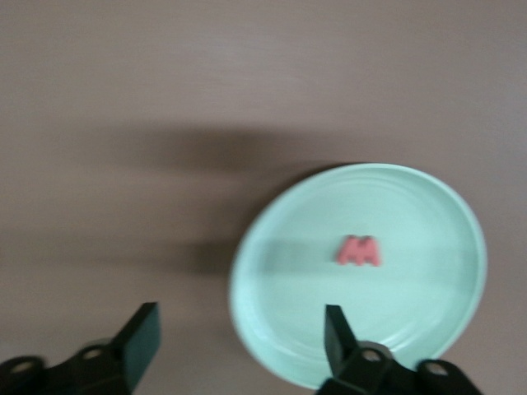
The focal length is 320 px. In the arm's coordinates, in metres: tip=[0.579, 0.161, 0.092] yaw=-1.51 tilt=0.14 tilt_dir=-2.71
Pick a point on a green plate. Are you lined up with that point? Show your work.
Green plate: at (405, 279)
Going straight down, the gripper lands at: (244, 258)
Error right in the picture ≈ 0.134 m
Error up in the picture ≈ -0.034 m
Picture right, in the arm's axes = (cos(yaw), sin(yaw)) = (cos(-1.51), sin(-1.51)) = (0.061, -0.998)
Picture up, in the arm's axes = (-sin(yaw), cos(yaw)) = (0.998, 0.061)
Move = error right × picture right + error up × picture up = 0.134 × (0.061, -0.998) + (-0.034) × (0.998, 0.061) = (-0.026, -0.136) m
New position = tip + move = (0.579, 0.161) + (-0.026, -0.136) = (0.553, 0.025) m
Distance to move = √((-0.026)² + (-0.136)²) = 0.138 m
Lined up (within 0.02 m)? 0.138 ≥ 0.02, so no
